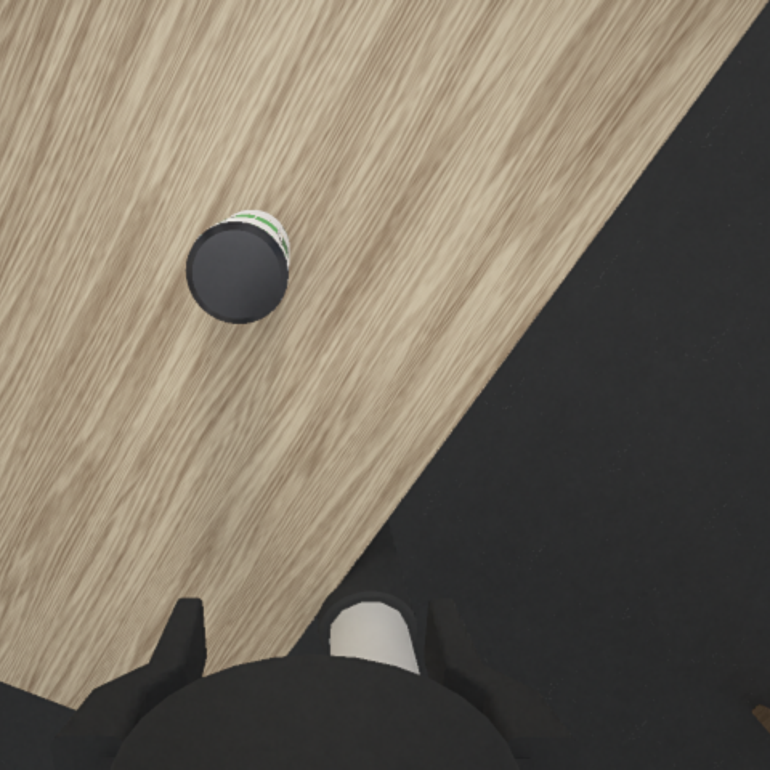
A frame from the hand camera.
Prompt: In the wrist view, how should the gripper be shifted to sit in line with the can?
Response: left by 3.9 cm, then up by 7.6 cm

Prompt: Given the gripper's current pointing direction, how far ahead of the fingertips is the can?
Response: approx. 16.8 cm

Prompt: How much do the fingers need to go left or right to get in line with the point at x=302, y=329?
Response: left by 1.1 cm

